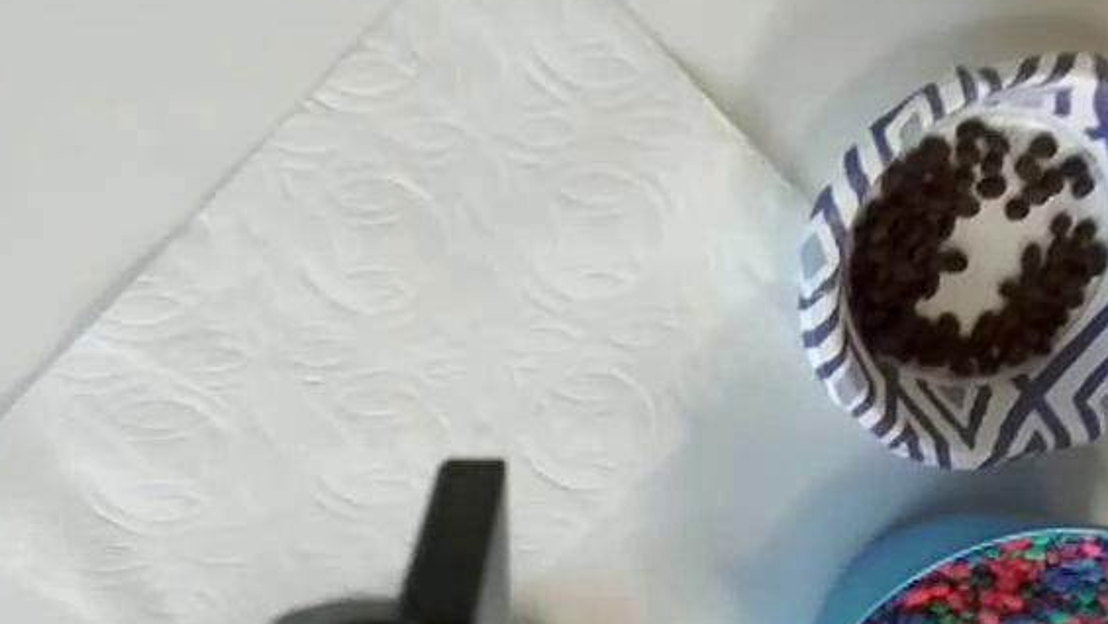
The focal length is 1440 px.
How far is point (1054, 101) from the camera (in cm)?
47.8
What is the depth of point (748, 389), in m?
0.52
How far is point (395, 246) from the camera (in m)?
0.47
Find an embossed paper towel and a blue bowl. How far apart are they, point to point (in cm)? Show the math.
Embossed paper towel: pixel (446, 289), depth: about 48.2 cm
Blue bowl: pixel (926, 544), depth: about 51.4 cm
Gap across the image: about 19.0 cm
Depth gap = 51.4 - 48.2 = 3.2 cm
Distance = sqrt(gap across the image^2 + depth gap^2) = sqrt(19.0^2 + 3.2^2) = 19.3 cm
